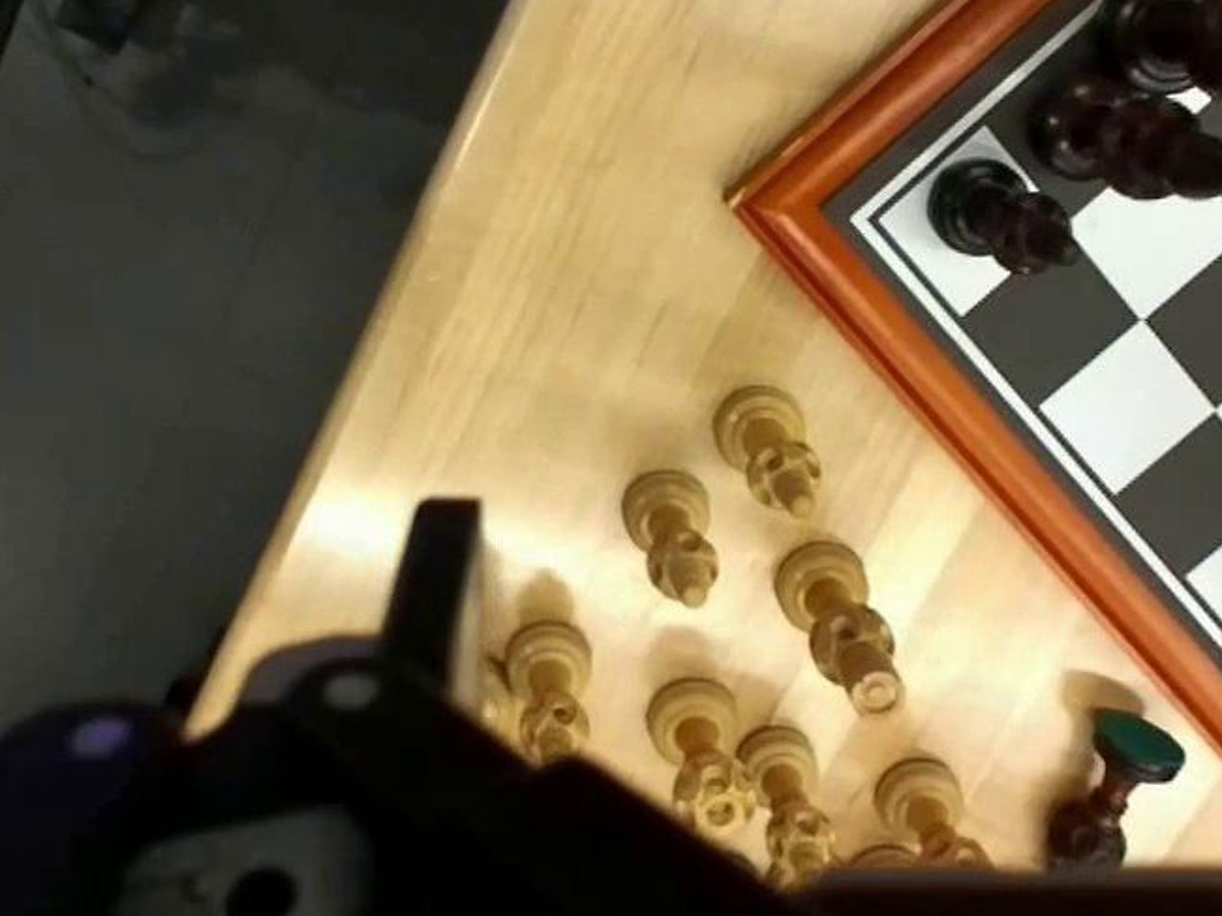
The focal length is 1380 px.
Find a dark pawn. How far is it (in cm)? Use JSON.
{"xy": [1123, 141], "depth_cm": 34.6}
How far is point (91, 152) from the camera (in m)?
1.408
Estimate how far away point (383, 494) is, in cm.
44.0
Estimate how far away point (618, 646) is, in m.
0.459
